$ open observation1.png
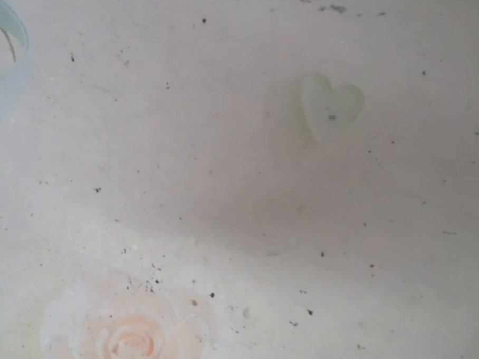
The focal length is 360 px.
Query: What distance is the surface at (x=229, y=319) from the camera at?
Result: 18 centimetres
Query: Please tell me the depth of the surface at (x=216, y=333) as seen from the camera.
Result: 18 centimetres
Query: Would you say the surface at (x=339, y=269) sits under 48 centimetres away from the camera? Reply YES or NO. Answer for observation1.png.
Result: YES
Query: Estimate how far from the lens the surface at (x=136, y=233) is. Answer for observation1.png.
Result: 18 centimetres
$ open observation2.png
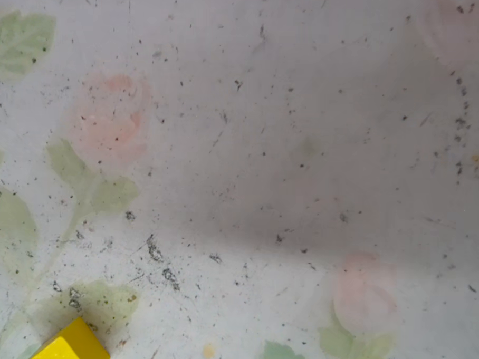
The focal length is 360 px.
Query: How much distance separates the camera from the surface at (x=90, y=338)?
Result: 17 centimetres
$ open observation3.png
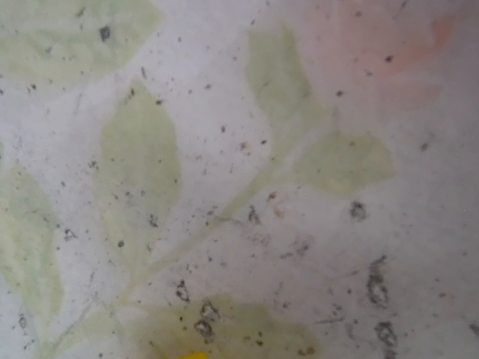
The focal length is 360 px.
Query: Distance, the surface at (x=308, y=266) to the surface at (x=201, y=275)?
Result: 3 centimetres
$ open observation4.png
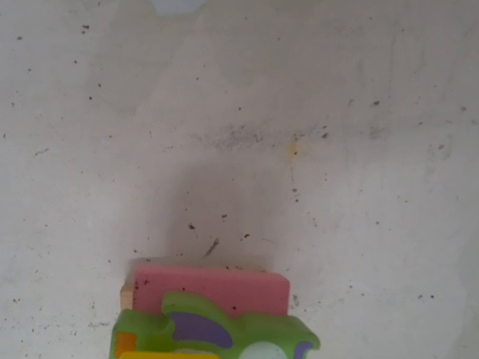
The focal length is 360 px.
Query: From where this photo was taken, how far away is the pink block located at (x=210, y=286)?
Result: 13 centimetres
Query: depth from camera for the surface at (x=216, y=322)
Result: 11 centimetres
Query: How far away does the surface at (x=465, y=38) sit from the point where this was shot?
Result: 20 centimetres
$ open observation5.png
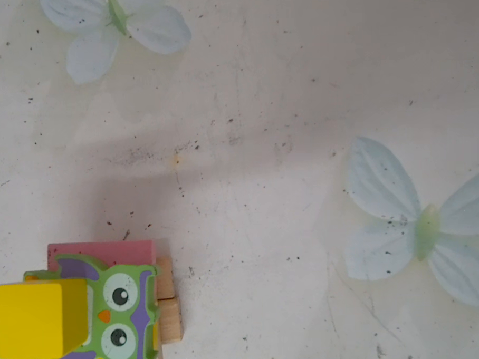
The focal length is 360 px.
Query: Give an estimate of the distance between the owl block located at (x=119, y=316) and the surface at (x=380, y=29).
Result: 23 centimetres
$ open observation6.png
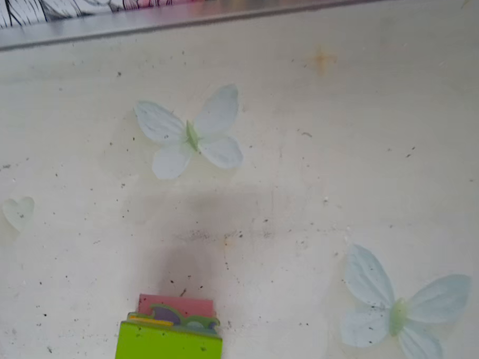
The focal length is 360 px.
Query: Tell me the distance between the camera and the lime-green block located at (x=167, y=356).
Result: 19 centimetres
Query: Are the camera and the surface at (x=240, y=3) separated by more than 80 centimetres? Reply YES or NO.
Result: NO
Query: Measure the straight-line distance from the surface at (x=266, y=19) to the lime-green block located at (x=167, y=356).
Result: 33 centimetres
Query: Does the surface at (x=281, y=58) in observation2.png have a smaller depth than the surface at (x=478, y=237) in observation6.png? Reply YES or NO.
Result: YES
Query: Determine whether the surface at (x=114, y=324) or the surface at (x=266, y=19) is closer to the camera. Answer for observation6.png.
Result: The surface at (x=114, y=324)
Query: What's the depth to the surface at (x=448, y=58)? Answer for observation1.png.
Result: 22 centimetres
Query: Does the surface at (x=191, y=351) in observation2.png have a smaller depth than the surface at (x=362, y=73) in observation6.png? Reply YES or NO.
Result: YES
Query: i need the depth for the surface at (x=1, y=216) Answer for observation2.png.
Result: 17 centimetres
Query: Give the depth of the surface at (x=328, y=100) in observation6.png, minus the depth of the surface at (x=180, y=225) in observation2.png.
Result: 20 centimetres
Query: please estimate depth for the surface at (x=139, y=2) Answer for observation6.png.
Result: 41 centimetres
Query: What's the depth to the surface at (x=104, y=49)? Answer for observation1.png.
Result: 19 centimetres
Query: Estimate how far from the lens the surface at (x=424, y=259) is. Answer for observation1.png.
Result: 20 centimetres
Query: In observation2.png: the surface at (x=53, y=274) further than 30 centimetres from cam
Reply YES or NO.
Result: NO
